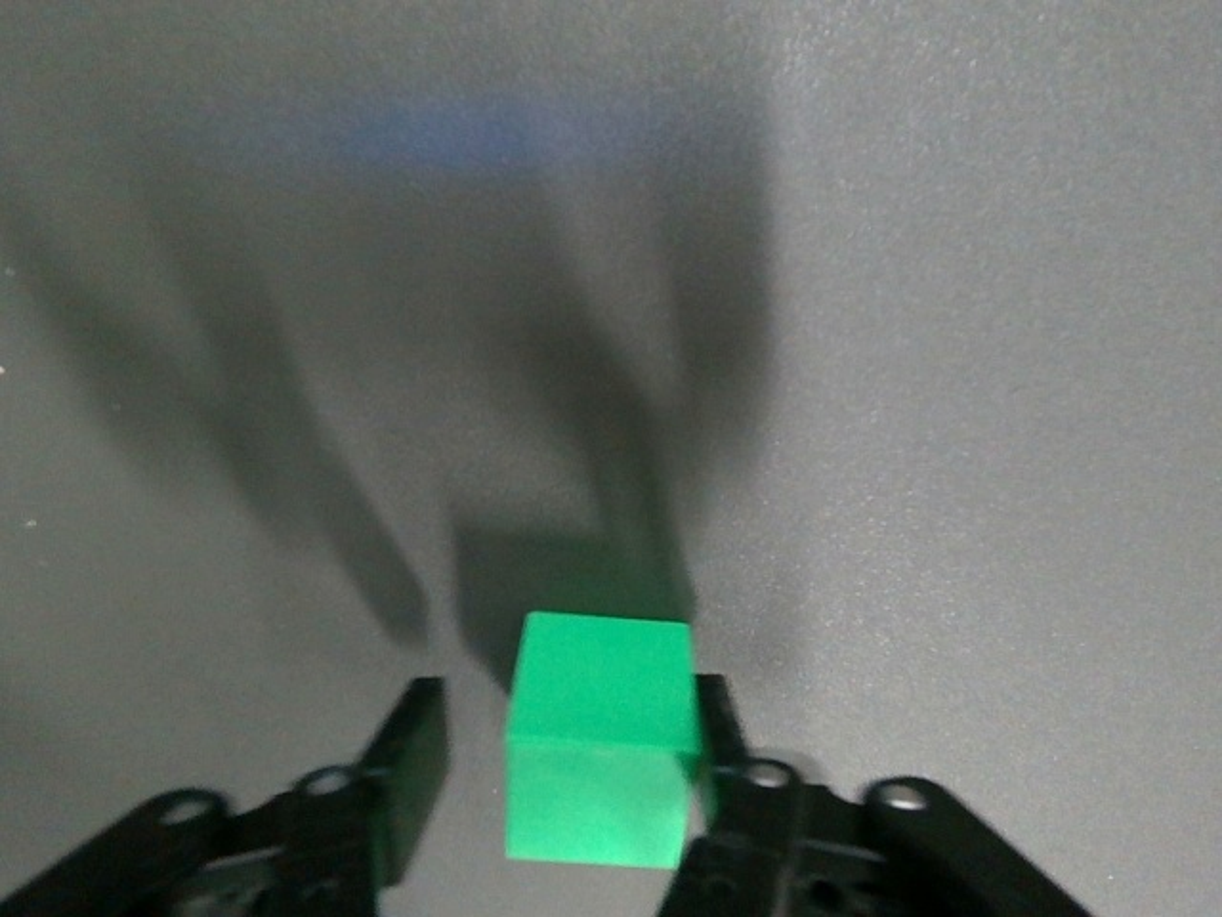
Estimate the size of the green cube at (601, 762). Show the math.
Physical span ~ 4.6 cm
Edges: (595, 862), (611, 618)
Span in the image = sqrt((611 - 595)**2 + (862 - 618)**2) = 245 px
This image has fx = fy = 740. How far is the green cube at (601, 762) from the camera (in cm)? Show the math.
Depth = focal length * physical span / span in the image = 740 * 4.6 / 245 = 13.9 cm
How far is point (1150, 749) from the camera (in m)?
0.170
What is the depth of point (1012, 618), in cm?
15.3
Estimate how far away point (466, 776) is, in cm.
18.0
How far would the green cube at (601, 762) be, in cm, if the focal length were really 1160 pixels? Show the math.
Depth = focal length * physical span / span in the image = 1160 * 4.6 / 245 = 21.8 cm
